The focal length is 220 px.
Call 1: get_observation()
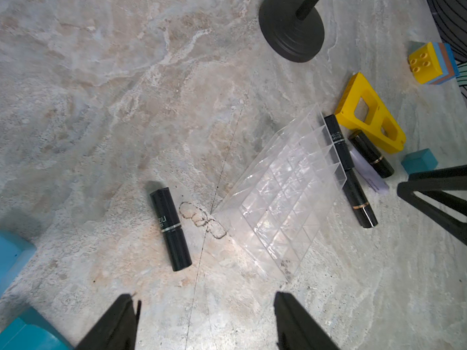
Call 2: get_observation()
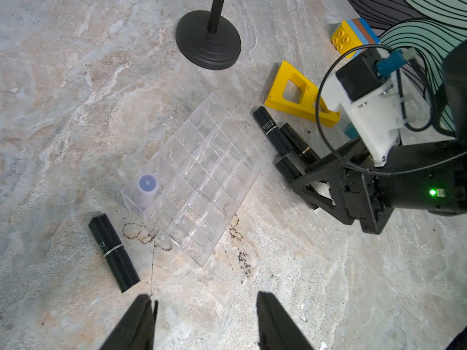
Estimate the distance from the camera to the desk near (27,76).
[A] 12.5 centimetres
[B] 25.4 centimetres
[B]
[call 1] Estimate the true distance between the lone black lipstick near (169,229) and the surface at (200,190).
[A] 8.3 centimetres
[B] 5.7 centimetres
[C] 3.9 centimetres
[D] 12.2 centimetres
[B]
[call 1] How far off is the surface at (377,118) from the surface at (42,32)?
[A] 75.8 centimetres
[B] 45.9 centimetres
[B]
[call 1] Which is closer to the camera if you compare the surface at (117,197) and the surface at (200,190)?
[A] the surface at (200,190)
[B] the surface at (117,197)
[B]
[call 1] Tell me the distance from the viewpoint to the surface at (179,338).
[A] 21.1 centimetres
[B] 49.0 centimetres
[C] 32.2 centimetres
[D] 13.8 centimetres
[A]
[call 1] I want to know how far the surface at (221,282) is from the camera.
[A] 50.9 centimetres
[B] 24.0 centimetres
[B]
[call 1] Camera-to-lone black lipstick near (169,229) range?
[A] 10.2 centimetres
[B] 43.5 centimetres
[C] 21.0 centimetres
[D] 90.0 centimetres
[C]
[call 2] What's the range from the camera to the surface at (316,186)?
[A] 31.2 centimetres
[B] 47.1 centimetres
[A]
